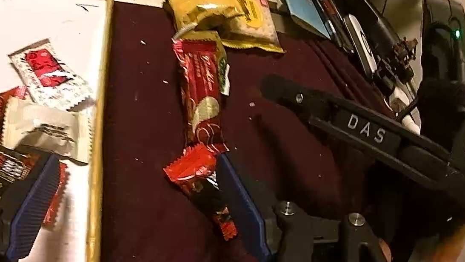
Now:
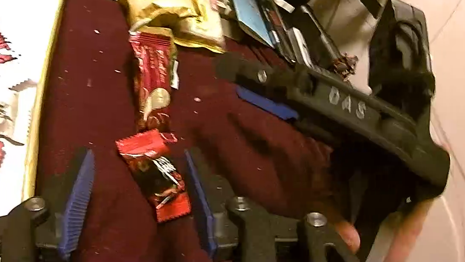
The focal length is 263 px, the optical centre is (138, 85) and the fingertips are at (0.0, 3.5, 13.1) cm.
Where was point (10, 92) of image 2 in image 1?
[69, 114]
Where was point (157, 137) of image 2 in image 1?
[206, 151]
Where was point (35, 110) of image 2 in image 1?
[96, 130]
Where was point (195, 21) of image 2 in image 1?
[245, 20]
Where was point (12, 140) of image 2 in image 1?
[76, 160]
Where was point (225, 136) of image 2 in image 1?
[287, 138]
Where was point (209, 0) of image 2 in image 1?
out of view
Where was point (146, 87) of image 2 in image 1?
[193, 98]
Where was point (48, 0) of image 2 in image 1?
[95, 15]
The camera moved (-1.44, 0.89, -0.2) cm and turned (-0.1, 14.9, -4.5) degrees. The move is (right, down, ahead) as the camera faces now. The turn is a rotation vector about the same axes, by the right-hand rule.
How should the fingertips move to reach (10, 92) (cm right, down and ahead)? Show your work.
In image 1: (69, 114)
Lens distortion: too large to triangulate
Estimated depth ~ 14.7 cm
Right of the camera ~ -7.8 cm
Down from the camera ~ 0.4 cm
From the fingertips = (right, down, depth) - fingertips = (-7.8, 0.4, 14.7) - (0.0, 3.5, 13.1) = (-7.8, -3.1, 1.6) cm
Would the fingertips close on that exact spot? no
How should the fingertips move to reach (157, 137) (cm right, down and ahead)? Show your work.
In image 1: (206, 151)
Lens distortion: too large to triangulate
Estimated depth ~ 17.7 cm
Right of the camera = (x - centre x) * depth / focal length = (157 - 138) * 17.7 / 263 = 1.3 cm
Down from the camera = (y - centre y) * depth / focal length = (137 - 85) * 17.7 / 263 = 3.5 cm
From the fingertips = (right, down, depth) - fingertips = (1.3, 3.5, 17.7) - (0.0, 3.5, 13.1) = (1.3, 0.0, 4.6) cm
Would the fingertips close on that exact spot? no
